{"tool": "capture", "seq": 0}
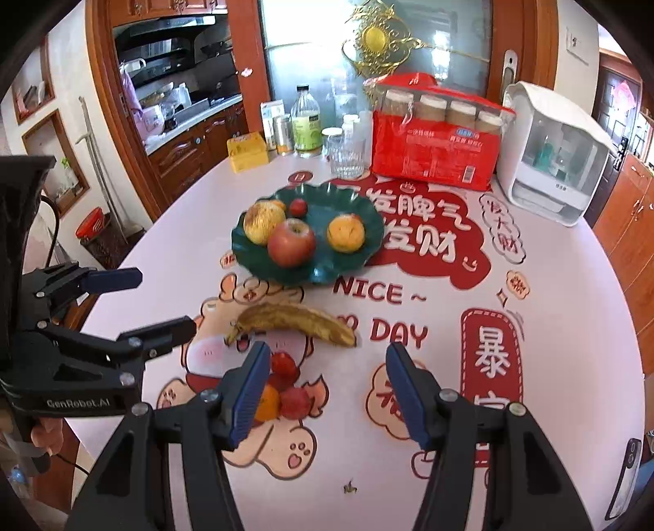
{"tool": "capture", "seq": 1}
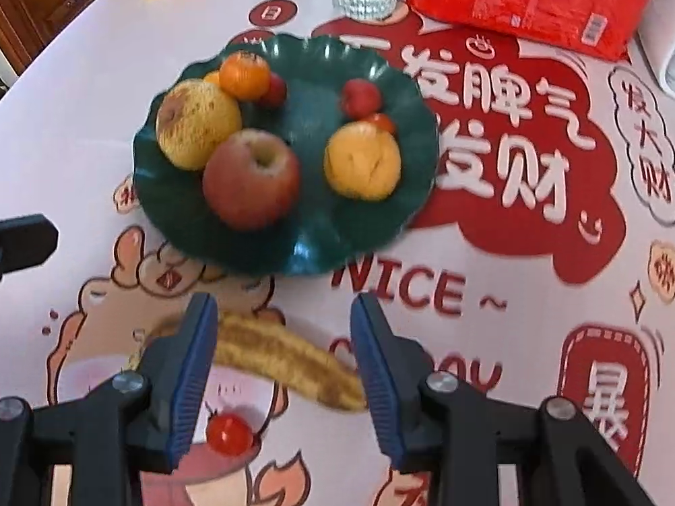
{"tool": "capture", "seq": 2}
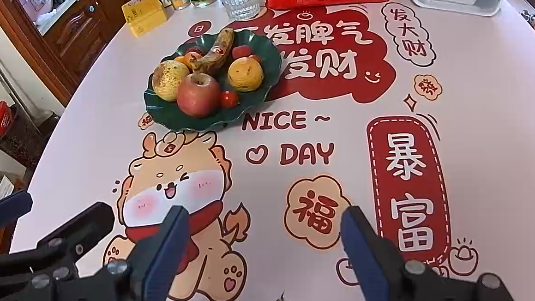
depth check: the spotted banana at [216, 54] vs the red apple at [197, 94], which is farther The spotted banana.
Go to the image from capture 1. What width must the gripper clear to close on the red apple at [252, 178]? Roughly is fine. Around 65mm.
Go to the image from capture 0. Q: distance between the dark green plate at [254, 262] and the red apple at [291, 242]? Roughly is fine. Around 73mm.
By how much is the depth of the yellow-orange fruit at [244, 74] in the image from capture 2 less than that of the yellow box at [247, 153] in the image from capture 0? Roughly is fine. 152mm.
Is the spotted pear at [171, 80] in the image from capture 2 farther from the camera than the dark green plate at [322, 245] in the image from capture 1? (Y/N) Y.
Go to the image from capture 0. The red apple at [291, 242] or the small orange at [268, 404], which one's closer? The small orange.
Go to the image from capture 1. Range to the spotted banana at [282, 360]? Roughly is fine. Around 219mm.
